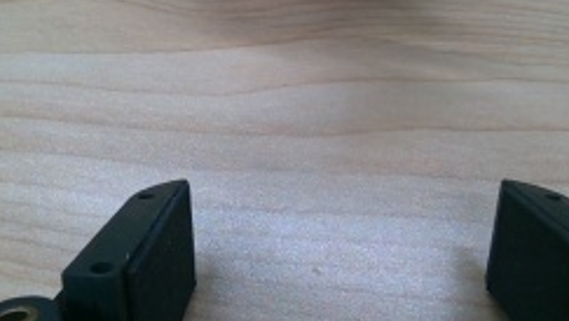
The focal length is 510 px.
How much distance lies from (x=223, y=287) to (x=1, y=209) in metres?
0.055

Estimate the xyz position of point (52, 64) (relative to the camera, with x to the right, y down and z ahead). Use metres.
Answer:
(-0.062, -0.025, 0.140)

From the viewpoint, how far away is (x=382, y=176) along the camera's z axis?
0.117 m

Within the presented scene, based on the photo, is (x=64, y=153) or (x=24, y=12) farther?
(x=24, y=12)

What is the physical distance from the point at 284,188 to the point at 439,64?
2.18 inches

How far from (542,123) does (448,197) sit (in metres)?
0.034

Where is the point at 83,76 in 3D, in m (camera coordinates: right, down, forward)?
(-0.053, -0.022, 0.137)

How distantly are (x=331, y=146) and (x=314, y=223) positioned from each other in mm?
21

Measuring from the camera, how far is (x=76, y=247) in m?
0.110

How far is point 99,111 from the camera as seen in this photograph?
131mm

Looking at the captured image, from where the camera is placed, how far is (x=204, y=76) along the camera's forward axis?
136mm

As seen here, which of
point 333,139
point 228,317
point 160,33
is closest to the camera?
point 228,317

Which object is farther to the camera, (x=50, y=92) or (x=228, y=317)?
(x=50, y=92)

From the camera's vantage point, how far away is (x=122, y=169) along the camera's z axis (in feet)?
0.396

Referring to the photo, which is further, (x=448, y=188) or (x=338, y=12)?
(x=338, y=12)

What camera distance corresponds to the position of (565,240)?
7.0cm

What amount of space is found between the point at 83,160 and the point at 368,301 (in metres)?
0.074

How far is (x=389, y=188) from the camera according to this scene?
116 mm

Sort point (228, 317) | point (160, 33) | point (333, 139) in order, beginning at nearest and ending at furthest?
point (228, 317) → point (333, 139) → point (160, 33)

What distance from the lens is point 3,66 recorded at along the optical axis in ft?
0.459

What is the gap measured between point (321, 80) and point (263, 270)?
0.177 ft

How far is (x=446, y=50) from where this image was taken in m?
0.139

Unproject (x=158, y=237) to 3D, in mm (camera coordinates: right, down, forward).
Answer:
(-18, 11, 74)
